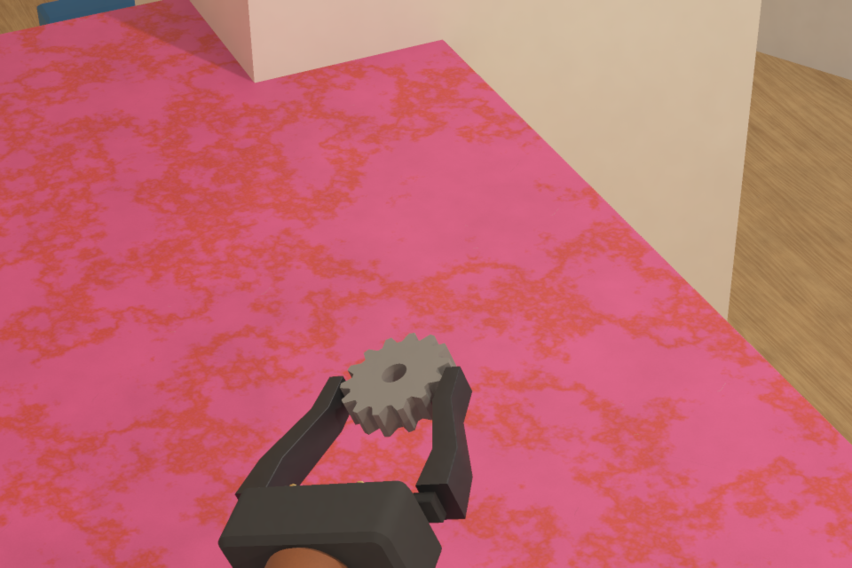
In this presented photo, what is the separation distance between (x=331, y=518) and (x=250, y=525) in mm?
40

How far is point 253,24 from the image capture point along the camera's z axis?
134.1cm

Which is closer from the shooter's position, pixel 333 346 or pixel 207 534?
pixel 207 534

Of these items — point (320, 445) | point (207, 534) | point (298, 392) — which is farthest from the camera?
point (298, 392)

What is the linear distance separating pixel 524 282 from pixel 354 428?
0.18 meters

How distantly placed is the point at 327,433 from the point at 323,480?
16.9 cm

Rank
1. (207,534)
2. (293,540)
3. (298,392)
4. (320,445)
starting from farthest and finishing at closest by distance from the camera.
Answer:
1. (298,392)
2. (207,534)
3. (320,445)
4. (293,540)

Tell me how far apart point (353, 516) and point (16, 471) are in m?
0.34

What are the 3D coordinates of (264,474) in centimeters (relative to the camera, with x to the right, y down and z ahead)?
(-7.3, 8.7, 80.7)

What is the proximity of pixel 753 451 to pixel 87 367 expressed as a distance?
0.40 m

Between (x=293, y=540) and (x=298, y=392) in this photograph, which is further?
(x=298, y=392)

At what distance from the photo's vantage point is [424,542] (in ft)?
2.48

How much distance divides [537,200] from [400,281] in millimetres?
134

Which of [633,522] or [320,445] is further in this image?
[633,522]

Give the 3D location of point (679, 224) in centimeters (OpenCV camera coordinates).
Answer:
(23.6, -5.5, 164.9)

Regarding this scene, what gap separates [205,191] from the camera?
124.4 cm

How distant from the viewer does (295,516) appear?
755 millimetres

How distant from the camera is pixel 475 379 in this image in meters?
1.07

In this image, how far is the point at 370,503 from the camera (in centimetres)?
74.3

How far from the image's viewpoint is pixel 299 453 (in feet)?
2.69

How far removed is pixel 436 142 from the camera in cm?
129.3

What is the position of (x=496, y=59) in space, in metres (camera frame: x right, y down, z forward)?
(0.058, -0.185, 1.456)

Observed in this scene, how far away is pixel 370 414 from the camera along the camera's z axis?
825 mm
